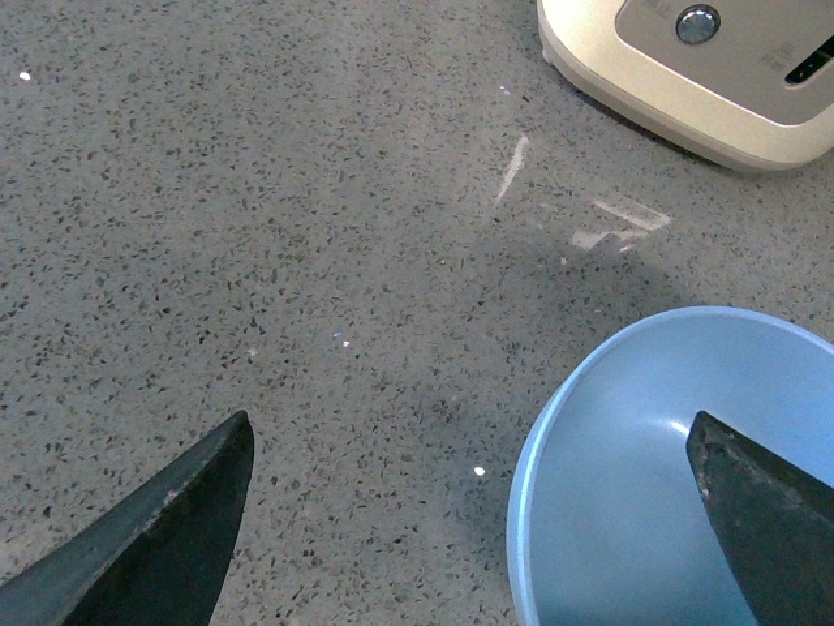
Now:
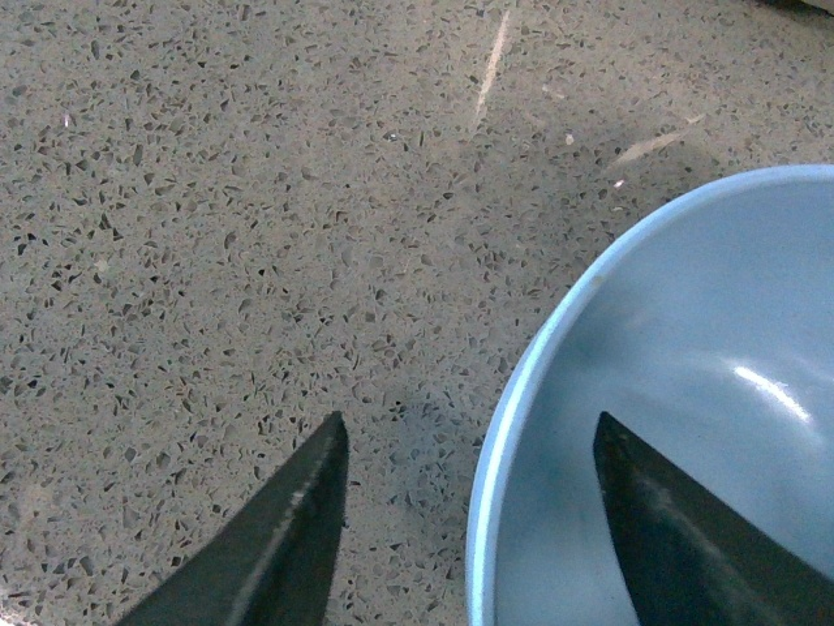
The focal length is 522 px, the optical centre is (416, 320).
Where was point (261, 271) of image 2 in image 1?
[357, 356]
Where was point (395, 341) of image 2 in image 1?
[447, 404]
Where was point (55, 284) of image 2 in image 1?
[223, 364]
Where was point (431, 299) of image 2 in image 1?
[471, 375]
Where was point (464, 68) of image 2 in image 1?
[490, 212]
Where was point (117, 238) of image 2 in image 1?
[262, 332]
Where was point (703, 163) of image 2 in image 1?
[657, 277]
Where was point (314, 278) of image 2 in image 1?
[392, 360]
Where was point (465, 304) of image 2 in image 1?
[494, 379]
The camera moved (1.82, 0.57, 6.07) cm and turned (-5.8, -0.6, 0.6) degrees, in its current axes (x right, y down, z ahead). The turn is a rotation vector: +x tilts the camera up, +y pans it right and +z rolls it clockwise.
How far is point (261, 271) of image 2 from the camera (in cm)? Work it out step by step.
Match in image 1: (357, 356)
Lens distortion: small
Without the rotation = (357, 356) rotated by (5.8, 0.6, -0.6) degrees = (363, 304)
Parallax in x = 363 − 261 = 102 px
Pixels from centre = 363 − 416 = -53 px
Depth = (focal length × move right − pixels from centre × move ahead) ÷ parallax = (522 × 1.82 − (-53) × 6.07) ÷ 102 = (950.04 − (-321.71)) ÷ 102 = 1271.75 ÷ 102 = 12.5 cm
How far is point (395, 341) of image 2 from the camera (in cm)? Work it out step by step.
Match in image 1: (447, 404)
Lens distortion: small
Without the rotation = (447, 404) rotated by (5.8, 0.6, -0.6) degrees = (453, 350)
Parallax in x = 453 − 395 = 58 px
Pixels from centre = 453 − 416 = 37 px
Depth = (focal length × move right − pixels from centre × move ahead) ÷ parallax = (522 × 1.82 − 37 × 6.07) ÷ 58 = (950.04 − 224.59) ÷ 58 = 725.45 ÷ 58 = 12.5 cm
